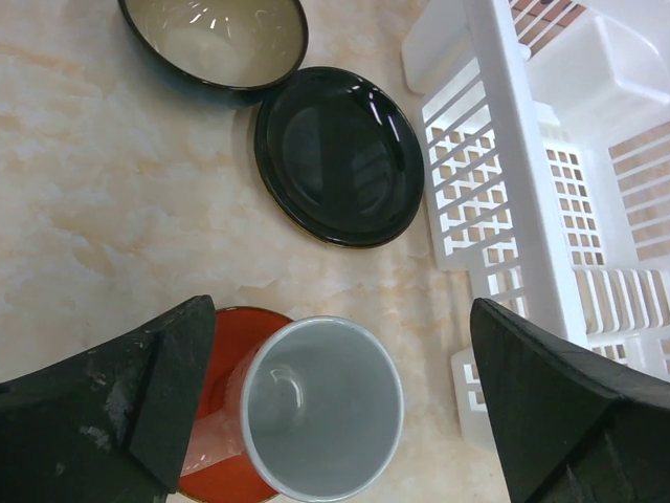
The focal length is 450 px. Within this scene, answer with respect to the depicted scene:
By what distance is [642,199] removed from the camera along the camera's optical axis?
1.618 feet

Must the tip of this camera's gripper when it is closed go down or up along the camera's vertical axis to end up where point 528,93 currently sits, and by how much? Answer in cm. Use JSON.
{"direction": "up", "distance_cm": 11.9}

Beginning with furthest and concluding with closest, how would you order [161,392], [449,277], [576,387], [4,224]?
[449,277] > [4,224] > [161,392] > [576,387]

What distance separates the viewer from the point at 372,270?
0.370 meters

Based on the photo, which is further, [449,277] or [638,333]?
[638,333]

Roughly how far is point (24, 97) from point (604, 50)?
0.494 meters

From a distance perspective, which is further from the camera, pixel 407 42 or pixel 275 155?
pixel 407 42

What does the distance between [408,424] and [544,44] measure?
0.415 metres

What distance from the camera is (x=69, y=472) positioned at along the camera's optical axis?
0.072 m

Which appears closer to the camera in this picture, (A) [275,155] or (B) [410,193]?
(A) [275,155]

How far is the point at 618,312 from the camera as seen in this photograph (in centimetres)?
41.8

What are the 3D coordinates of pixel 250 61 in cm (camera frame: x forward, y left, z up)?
(35.8, 6.7, 15.1)

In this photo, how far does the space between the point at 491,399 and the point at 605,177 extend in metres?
0.497

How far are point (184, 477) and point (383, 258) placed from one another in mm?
214

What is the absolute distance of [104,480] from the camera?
0.082 m

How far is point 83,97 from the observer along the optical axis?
30.5cm

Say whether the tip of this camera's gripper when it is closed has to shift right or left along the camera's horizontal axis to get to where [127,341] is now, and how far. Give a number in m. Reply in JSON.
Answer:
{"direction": "left", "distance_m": 0.048}

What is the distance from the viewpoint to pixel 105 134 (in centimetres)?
30.5

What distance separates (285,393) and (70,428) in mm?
238

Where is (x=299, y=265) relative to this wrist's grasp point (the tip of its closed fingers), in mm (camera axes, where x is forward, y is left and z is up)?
(193, 28, 9)

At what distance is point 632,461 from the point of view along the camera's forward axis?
6.6cm

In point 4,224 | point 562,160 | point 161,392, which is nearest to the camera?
point 161,392

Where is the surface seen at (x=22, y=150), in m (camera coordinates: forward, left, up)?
(0.280, 0.195, 0.063)

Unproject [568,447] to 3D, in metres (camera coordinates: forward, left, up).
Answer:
(0.084, -0.044, -0.037)

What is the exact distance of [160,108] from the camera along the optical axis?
1.073ft

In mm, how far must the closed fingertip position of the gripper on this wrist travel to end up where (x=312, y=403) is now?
166

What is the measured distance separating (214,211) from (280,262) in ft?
0.197
